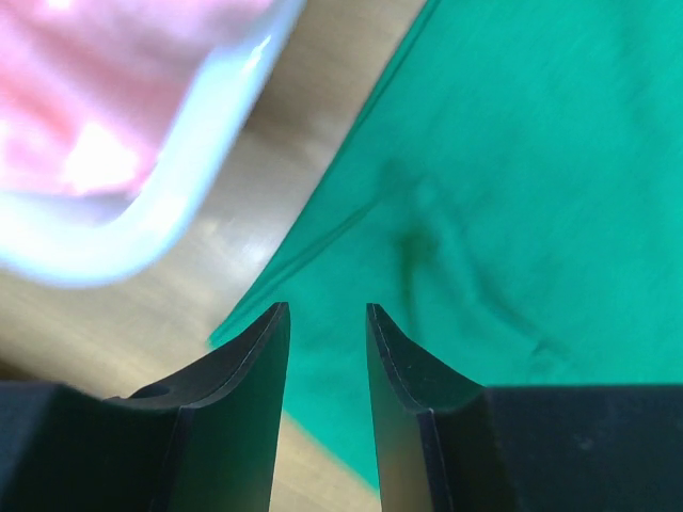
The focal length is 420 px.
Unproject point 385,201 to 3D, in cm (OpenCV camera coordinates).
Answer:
(1.9, -2.8, 19.7)

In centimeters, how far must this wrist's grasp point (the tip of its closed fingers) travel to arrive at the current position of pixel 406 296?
6.9

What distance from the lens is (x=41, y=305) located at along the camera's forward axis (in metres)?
0.238

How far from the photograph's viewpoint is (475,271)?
0.654 feet

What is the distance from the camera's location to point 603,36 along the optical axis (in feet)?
0.549

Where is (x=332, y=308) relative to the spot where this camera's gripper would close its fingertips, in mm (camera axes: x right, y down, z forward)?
(0, 6, 65)

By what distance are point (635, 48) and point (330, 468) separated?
252 mm

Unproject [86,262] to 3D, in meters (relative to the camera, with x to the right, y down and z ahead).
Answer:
(-0.064, 0.000, 0.104)

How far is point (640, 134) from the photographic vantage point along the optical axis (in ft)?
0.572

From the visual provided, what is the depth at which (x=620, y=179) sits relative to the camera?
18.0 cm

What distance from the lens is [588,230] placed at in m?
0.187

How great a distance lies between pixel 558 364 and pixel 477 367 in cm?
3.9

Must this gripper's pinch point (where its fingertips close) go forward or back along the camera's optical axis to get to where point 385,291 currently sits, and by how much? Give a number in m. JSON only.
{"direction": "forward", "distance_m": 0.059}

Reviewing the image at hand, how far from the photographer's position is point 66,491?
0.119 feet

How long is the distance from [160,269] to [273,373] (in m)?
0.136

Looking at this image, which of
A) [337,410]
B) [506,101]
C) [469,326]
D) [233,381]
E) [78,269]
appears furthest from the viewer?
[337,410]

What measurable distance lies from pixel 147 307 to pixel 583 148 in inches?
9.03

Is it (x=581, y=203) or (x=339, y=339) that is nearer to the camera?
(x=581, y=203)

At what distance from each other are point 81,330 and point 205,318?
0.078m

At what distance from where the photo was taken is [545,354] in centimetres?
20.5

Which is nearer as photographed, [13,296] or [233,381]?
[233,381]

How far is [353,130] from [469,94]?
0.172 feet

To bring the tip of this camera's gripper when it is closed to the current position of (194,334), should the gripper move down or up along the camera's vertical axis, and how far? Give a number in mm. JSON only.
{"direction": "down", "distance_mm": 22}

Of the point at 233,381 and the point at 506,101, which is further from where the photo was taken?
the point at 506,101

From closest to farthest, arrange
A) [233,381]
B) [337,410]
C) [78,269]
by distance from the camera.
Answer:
1. [233,381]
2. [78,269]
3. [337,410]

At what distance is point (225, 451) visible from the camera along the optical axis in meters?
0.070

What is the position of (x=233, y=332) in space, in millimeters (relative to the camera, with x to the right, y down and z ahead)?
(-60, 38, 226)
